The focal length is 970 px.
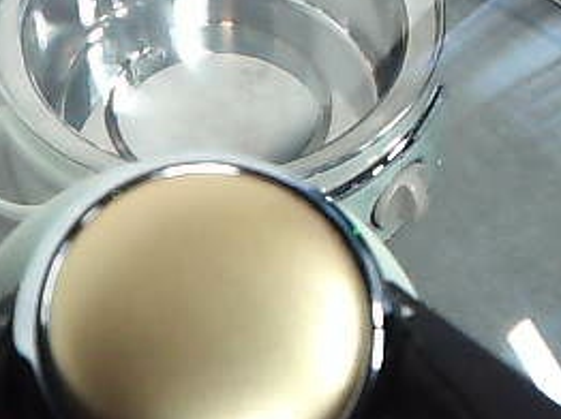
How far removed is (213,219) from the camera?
0.11 meters

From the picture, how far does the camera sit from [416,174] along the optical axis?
489mm

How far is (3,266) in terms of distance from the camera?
0.13 metres

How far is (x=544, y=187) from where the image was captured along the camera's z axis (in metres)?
0.59

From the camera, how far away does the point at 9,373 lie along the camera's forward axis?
110 mm

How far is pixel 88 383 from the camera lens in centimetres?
10.3

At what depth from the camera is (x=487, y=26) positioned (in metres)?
0.20

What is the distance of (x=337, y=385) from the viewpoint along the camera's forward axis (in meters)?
0.10

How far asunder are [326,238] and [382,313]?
1.3 cm

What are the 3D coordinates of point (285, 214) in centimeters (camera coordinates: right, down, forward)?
(0.1, 0.1, 11.4)

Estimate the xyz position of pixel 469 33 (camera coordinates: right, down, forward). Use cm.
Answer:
(3.8, -3.6, 19.8)

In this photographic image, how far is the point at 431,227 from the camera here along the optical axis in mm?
572

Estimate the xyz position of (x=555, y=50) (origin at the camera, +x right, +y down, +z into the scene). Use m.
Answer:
(0.054, -0.031, 0.193)
